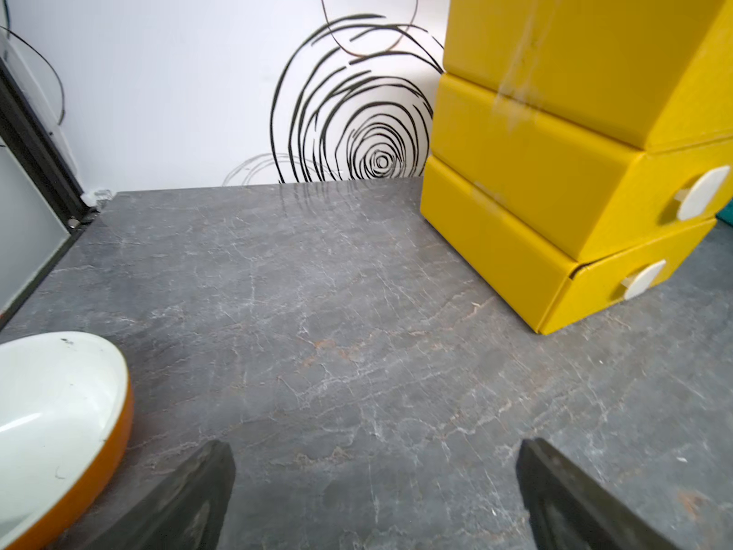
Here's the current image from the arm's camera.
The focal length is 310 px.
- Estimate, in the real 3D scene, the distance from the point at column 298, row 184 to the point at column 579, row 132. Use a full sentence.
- The Euclidean distance from the point at column 298, row 184 to the point at column 579, row 132 measures 36.2 centimetres.
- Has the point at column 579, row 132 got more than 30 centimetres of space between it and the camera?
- no
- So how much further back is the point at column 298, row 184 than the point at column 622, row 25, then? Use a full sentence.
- In this image, the point at column 298, row 184 is behind the point at column 622, row 25 by roughly 30.4 centimetres.
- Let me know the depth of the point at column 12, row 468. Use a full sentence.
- The point at column 12, row 468 is at a depth of 17.2 centimetres.
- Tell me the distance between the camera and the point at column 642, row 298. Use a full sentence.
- Relative to the camera, the point at column 642, row 298 sits at a depth of 30.1 centimetres.
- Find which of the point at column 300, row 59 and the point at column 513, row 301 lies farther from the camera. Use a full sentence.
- Between the point at column 513, row 301 and the point at column 300, row 59, the one that lies farther from the camera is the point at column 300, row 59.
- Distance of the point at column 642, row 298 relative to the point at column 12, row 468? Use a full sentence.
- The actual distance between the point at column 12, row 468 and the point at column 642, row 298 is close to 49.6 centimetres.
